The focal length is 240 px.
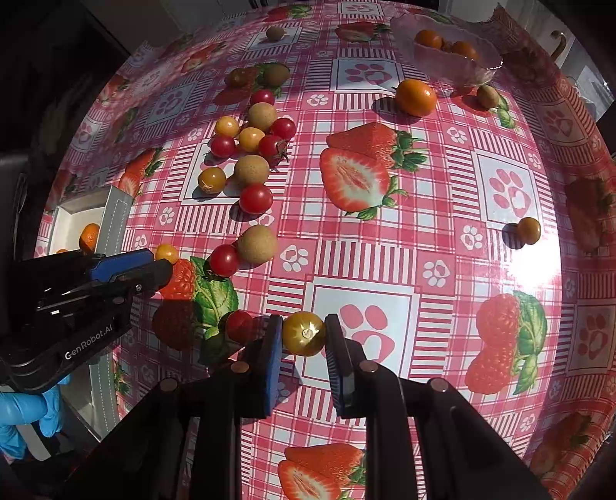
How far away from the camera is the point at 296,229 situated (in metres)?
0.167

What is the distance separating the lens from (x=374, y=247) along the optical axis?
0.499 ft

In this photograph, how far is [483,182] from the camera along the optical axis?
143 mm

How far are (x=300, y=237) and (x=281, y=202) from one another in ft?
0.107

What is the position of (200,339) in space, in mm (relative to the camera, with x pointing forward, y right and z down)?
(167, -80, 60)

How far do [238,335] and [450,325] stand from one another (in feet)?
0.474

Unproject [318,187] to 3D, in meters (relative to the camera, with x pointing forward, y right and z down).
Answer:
(0.169, 0.012, -0.055)

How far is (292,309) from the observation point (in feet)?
0.517

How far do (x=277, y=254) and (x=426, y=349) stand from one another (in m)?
0.123

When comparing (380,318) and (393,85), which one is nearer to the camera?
(380,318)

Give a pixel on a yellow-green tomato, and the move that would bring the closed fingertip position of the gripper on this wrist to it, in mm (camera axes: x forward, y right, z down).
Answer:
(303, 332), offset (-18, 0, -2)

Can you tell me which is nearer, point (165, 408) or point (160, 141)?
point (165, 408)

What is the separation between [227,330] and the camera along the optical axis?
0.149m

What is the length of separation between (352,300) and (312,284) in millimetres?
28

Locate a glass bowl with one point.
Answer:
(457, 67)

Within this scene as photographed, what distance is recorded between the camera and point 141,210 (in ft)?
0.671

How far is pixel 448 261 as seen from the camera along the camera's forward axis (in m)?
0.141

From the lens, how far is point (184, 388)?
6.6 centimetres

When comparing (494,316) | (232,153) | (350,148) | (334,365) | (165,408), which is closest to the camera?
(165,408)
